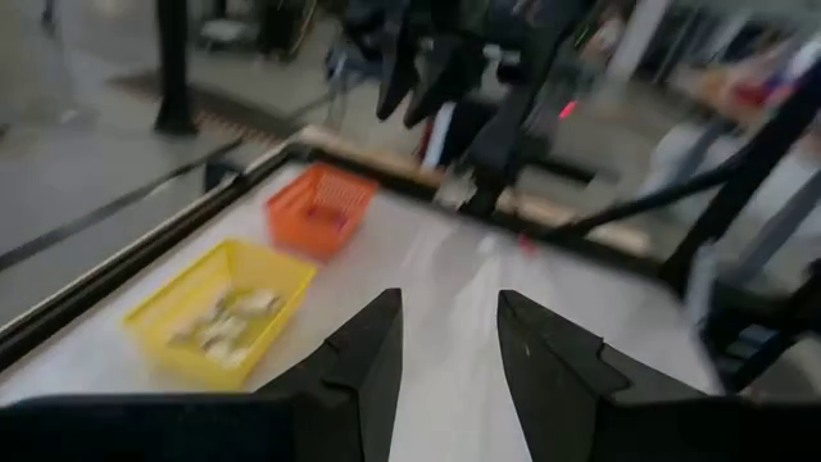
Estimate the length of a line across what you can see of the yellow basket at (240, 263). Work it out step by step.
Real size ≈ 15.1 cm
Edges: (171, 367), (259, 246)
Apparent size = √((259 − 171)² + (367 − 246)²) = 150 px
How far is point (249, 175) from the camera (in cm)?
66.7
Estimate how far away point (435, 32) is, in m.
0.35
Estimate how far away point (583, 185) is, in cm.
102.8
